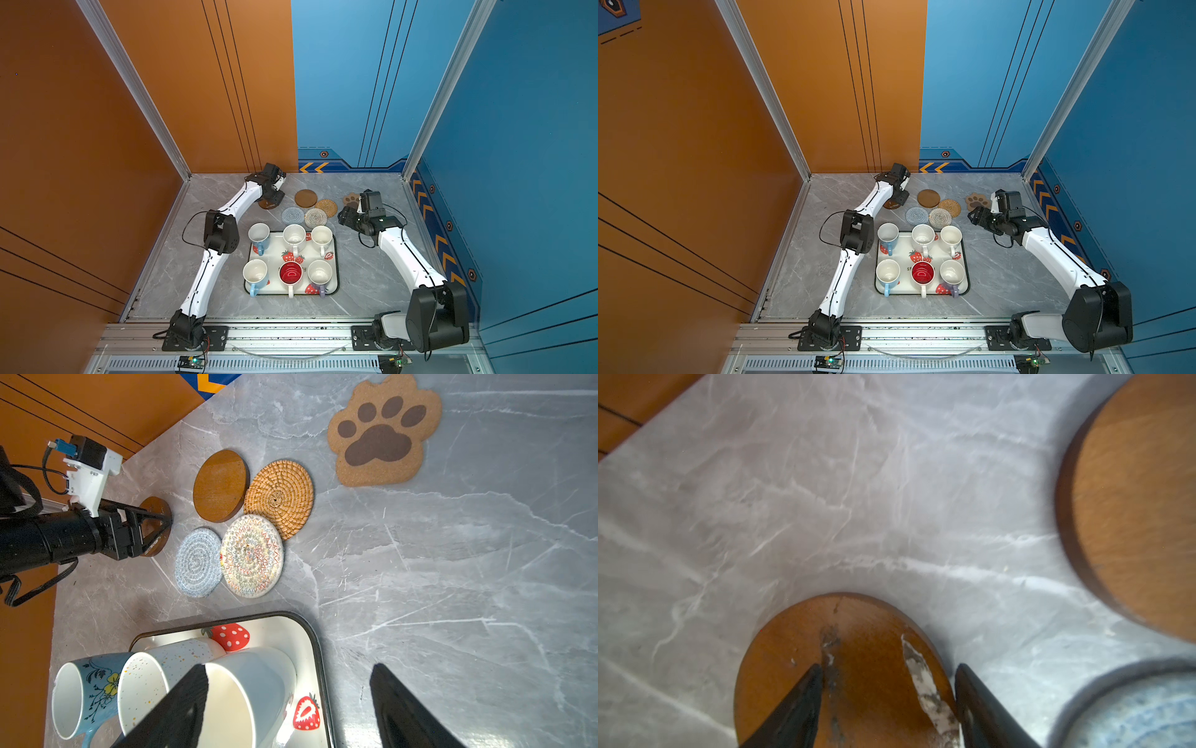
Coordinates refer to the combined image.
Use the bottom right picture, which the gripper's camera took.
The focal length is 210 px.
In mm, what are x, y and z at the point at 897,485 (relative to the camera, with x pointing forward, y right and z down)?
(105, 4, -34)

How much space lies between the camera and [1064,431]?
95 mm

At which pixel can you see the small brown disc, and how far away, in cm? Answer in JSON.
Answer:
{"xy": [844, 658], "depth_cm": 9.2}

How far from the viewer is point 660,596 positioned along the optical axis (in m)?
0.12

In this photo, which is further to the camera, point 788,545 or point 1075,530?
point 788,545

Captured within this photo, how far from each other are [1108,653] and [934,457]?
0.366ft

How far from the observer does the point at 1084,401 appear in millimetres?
94

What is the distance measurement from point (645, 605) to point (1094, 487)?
0.24 metres

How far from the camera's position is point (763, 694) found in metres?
0.10

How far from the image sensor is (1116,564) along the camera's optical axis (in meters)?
0.08

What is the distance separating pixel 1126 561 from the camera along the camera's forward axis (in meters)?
0.08

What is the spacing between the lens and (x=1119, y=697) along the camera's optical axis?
0.282ft

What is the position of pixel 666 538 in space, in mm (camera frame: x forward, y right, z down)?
(124, -133, -10)

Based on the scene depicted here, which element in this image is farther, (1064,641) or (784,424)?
(784,424)

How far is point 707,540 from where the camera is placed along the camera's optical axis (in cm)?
12.0

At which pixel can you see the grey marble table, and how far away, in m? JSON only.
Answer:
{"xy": [825, 503], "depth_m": 0.111}

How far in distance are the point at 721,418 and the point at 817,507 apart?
76 millimetres

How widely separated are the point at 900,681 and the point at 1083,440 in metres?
0.12

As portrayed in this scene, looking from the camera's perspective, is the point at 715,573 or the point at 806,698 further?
the point at 715,573
